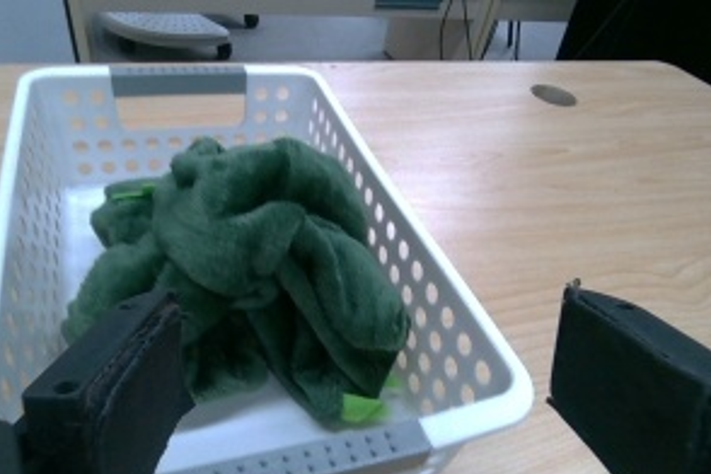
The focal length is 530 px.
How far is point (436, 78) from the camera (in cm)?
53.8
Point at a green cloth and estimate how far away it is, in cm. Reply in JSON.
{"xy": [238, 233], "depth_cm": 18.9}
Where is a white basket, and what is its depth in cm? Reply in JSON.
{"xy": [73, 151], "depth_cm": 31.9}
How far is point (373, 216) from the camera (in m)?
0.265
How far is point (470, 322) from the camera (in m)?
0.201
